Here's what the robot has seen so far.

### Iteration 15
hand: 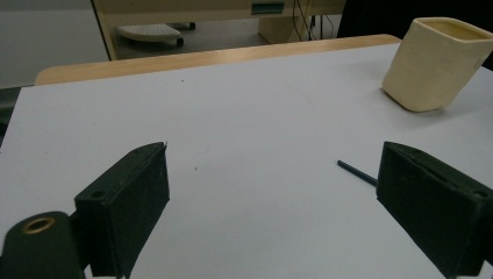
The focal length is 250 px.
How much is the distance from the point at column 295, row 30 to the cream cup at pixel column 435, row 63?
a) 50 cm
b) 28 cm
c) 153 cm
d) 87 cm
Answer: c
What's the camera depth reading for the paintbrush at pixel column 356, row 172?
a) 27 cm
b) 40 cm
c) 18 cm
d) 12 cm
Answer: a
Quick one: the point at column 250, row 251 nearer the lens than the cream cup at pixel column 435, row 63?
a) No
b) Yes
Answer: b
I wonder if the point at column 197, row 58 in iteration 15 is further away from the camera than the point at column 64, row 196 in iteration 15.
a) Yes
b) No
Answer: a
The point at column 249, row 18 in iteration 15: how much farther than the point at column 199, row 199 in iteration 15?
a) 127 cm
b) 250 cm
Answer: a

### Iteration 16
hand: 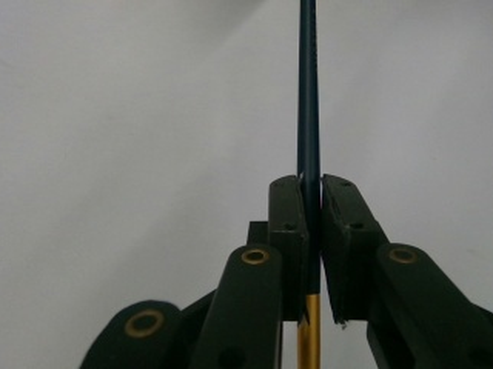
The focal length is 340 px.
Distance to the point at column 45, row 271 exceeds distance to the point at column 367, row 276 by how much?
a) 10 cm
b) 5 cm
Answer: a
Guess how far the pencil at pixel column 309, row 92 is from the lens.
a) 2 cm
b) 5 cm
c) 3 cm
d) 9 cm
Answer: d
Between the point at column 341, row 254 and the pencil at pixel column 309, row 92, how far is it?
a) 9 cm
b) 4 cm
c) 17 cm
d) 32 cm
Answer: b
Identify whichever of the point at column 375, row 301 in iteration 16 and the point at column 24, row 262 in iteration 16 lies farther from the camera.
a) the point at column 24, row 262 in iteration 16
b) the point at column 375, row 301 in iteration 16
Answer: a

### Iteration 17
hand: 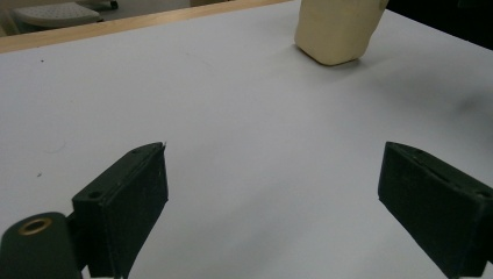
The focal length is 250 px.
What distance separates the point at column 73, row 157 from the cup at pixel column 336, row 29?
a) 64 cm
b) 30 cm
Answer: b
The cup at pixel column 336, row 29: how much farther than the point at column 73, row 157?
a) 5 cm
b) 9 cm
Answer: b
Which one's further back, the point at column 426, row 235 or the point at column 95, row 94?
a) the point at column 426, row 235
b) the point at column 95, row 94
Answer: b

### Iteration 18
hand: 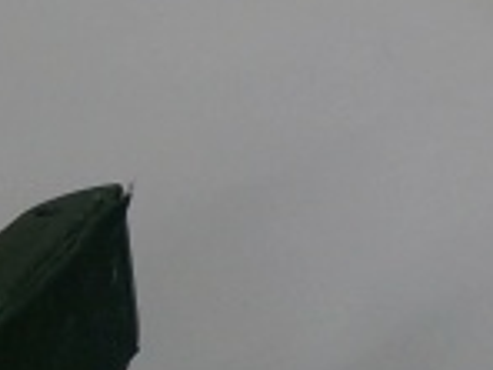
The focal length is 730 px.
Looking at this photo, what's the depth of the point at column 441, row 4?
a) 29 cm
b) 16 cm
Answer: a
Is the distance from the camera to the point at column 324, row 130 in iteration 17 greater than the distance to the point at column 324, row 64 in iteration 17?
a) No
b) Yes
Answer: a
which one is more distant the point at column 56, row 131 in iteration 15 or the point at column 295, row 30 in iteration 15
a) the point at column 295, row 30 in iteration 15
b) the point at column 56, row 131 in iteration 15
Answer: a
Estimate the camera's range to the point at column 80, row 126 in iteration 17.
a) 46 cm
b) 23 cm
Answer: b
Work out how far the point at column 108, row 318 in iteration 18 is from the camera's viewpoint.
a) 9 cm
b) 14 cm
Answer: a
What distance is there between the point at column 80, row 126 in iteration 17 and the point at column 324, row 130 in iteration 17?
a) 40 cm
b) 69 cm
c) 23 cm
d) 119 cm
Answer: c
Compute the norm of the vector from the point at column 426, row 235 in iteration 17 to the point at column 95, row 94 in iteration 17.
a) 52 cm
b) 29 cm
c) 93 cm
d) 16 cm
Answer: b
